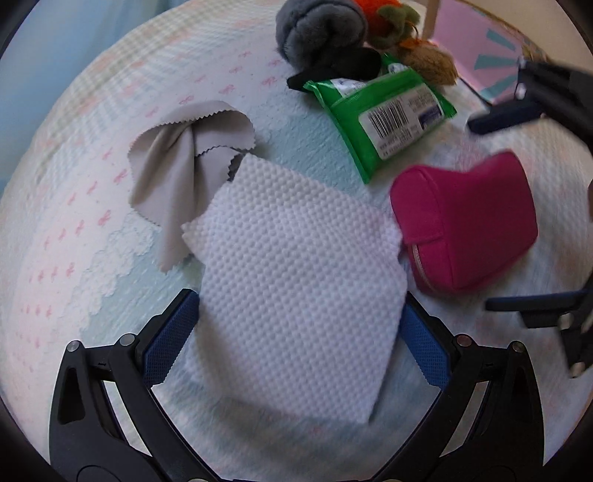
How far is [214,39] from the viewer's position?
21.6 centimetres

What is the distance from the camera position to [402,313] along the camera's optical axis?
9.7 centimetres

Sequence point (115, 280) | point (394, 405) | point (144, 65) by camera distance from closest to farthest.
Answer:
1. point (394, 405)
2. point (115, 280)
3. point (144, 65)

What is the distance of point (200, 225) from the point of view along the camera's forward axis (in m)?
0.114

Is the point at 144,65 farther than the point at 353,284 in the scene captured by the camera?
Yes

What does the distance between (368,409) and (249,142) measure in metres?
0.167

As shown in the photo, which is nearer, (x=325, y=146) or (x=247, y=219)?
(x=247, y=219)

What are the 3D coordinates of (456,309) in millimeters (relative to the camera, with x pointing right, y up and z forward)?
(90, -45, 100)

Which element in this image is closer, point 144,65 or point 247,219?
point 247,219

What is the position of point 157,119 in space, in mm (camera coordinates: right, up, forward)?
(-122, 96, 158)

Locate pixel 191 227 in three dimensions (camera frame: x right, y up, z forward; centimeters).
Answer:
(-5.6, 0.1, 11.3)

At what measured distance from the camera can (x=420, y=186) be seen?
0.097 meters

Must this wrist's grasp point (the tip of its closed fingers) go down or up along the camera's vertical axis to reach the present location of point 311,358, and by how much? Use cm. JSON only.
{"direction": "down", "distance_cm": 2.4}

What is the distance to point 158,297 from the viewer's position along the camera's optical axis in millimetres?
106

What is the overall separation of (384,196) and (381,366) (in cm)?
9.2

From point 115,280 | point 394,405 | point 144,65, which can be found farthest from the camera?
point 144,65

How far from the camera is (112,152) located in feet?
0.488

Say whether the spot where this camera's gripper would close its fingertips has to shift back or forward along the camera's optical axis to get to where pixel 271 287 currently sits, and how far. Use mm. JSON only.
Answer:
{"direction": "back", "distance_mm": 28}

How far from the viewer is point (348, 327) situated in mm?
96

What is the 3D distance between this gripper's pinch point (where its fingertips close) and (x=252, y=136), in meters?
0.098

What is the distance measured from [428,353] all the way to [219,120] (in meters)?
0.173

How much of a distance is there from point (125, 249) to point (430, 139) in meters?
0.226

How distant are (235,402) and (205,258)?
0.076 meters

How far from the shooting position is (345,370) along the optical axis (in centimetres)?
9.0

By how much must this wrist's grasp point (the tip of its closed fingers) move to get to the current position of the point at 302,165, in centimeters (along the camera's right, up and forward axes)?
(0.4, 7.3, 0.3)

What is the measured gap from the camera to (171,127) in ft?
0.425

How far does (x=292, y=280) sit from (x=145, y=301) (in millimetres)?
86
